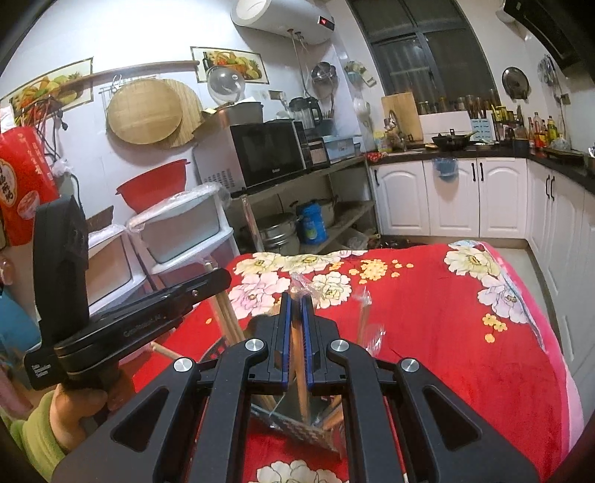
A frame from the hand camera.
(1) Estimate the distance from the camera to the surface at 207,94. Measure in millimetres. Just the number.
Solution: 1008
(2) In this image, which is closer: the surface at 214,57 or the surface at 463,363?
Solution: surface at 463,363
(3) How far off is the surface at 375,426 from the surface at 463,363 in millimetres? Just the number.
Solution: 297
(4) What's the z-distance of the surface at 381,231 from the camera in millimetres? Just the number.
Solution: 1818
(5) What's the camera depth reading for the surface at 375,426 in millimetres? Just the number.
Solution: 42
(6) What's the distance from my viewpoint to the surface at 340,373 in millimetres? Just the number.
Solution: 69
